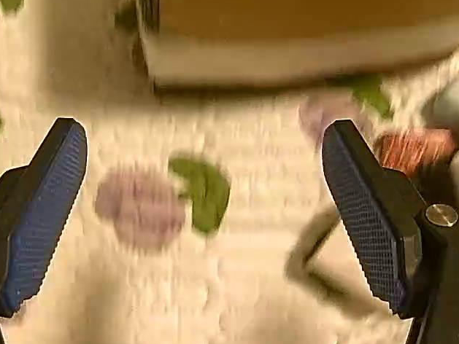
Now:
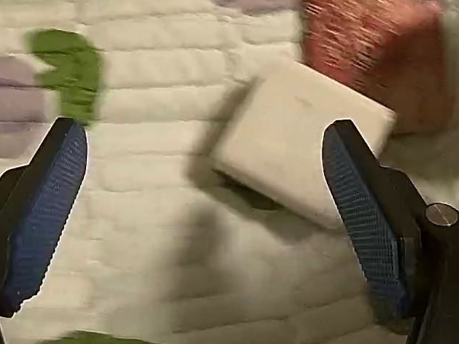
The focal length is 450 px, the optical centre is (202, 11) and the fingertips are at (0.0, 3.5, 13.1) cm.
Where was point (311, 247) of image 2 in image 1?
[369, 324]
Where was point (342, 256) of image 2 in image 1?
[390, 331]
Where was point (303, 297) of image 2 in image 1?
out of view
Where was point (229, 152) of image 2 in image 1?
[321, 257]
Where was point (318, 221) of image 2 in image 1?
[374, 305]
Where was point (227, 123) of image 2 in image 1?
[316, 234]
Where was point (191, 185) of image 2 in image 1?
[288, 278]
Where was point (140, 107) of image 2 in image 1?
[254, 220]
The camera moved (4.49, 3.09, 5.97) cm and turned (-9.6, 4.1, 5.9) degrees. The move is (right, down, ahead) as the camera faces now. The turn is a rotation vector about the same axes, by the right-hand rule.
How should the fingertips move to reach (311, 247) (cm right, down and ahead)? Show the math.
In image 1: (369, 324)
Lens distortion: too large to triangulate
Estimated depth ≈ 14.4 cm
Right of the camera ≈ 3.9 cm
Down from the camera ≈ 8.6 cm
Offset = (right, down, depth) - fingertips = (3.9, 8.6, 14.4) - (0.0, 3.5, 13.1) = (3.9, 5.1, 1.3) cm
Would the fingertips close on that exact spot? no
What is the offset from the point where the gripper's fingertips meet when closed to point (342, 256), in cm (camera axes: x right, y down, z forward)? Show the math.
In image 1: (390, 331)
Lens distortion: too large to triangulate
Estimated depth ≈ 13.8 cm
Right of the camera ≈ 5.0 cm
Down from the camera ≈ 8.8 cm
Offset = (right, down, depth) - fingertips = (5.0, 8.8, 13.8) - (0.0, 3.5, 13.1) = (5.0, 5.3, 0.7) cm
Would the fingertips close on that exact spot? no
